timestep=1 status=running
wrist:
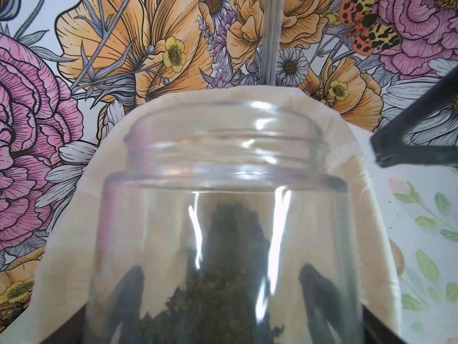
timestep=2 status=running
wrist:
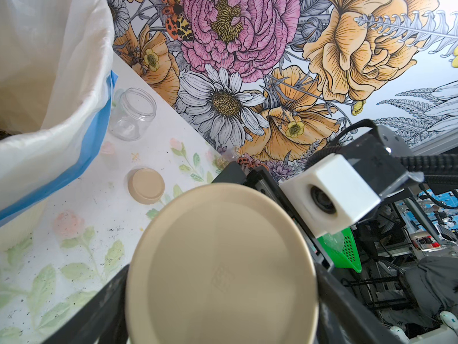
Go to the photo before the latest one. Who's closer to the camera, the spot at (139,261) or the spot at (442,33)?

The spot at (139,261).

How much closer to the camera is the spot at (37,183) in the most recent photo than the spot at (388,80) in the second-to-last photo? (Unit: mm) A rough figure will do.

348 mm.

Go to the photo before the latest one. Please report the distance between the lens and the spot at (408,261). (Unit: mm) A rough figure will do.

383 mm.

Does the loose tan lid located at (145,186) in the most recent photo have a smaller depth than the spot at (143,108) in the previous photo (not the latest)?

No.

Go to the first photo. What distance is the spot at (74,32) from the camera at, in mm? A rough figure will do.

257 mm.

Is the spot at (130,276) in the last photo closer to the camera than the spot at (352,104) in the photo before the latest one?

Yes.

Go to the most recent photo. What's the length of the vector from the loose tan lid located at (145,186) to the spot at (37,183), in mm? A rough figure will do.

316 mm.

